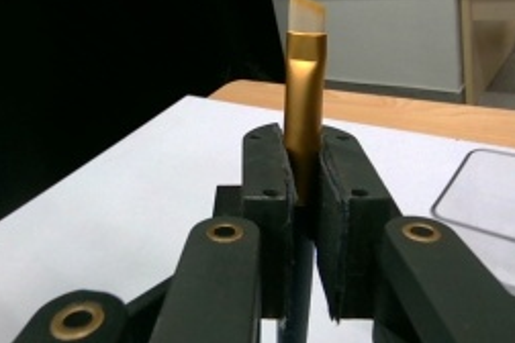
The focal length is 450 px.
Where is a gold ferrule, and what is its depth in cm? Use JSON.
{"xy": [307, 43], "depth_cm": 8.9}
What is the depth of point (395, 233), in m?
0.070
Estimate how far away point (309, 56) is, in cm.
9.0
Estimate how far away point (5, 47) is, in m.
1.192
